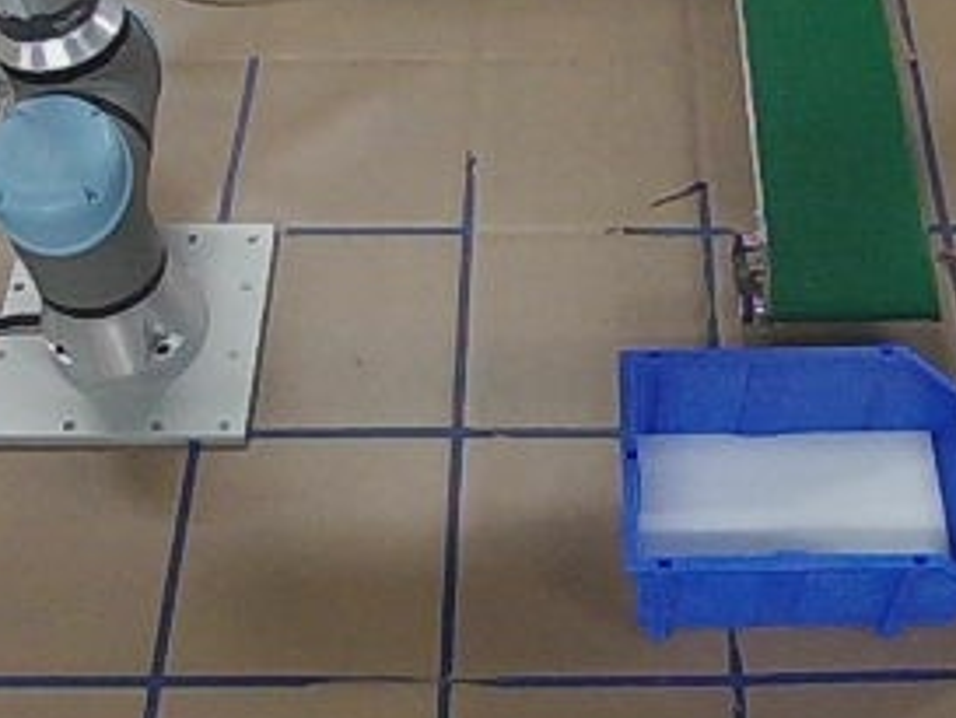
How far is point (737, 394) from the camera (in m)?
1.086
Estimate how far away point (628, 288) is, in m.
1.259
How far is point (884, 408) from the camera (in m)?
1.115
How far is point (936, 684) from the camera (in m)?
1.055
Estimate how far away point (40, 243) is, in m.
1.043
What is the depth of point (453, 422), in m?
1.185
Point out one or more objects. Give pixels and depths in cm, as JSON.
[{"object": "green conveyor belt", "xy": [842, 222], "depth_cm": 121.1}, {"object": "white foam pad right bin", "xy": [695, 492], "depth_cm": 111.3}]
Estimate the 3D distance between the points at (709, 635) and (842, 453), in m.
0.199
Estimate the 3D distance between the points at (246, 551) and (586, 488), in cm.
30.2
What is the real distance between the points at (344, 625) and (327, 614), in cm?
2.0
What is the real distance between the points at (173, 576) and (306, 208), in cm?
41.8
